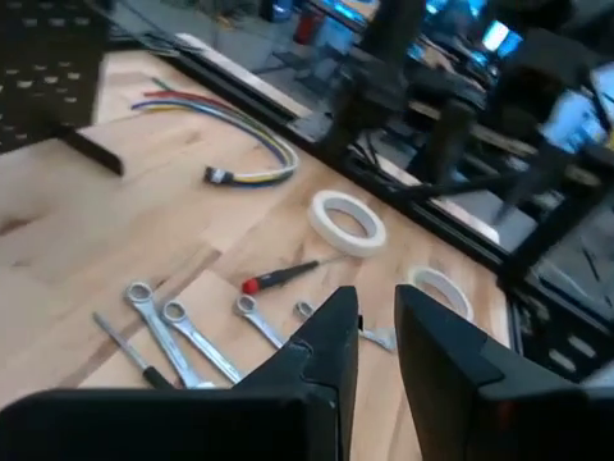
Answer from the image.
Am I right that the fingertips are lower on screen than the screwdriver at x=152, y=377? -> No.
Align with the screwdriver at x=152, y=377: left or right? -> Left for the screwdriver at x=152, y=377.
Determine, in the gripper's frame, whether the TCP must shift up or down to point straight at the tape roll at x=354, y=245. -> Go down.
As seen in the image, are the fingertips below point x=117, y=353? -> No.
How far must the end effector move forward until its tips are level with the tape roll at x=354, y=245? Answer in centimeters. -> Roughly 39.8 cm ahead of the tips.
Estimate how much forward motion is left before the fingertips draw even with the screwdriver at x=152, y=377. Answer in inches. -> Roughly 5.6 in ahead of the tips.
